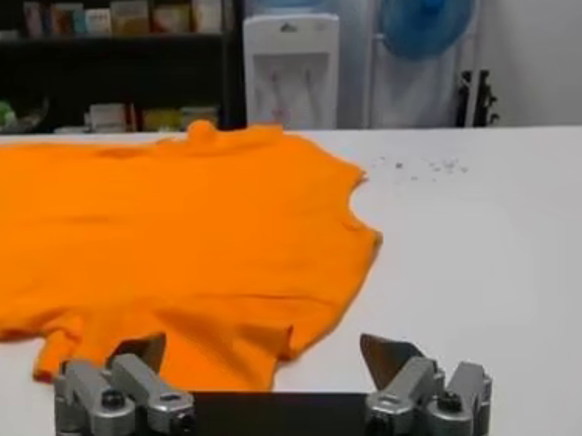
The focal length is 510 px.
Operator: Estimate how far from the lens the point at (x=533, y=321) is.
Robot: From where the picture was taken, the point at (x=533, y=321) is about 0.334 m away.
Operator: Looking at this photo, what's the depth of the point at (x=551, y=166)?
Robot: From the viewpoint of this photo, the point at (x=551, y=166) is 0.586 m away.
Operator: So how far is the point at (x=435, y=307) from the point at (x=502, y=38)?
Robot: The estimated distance from the point at (x=502, y=38) to the point at (x=435, y=307) is 1.839 m.
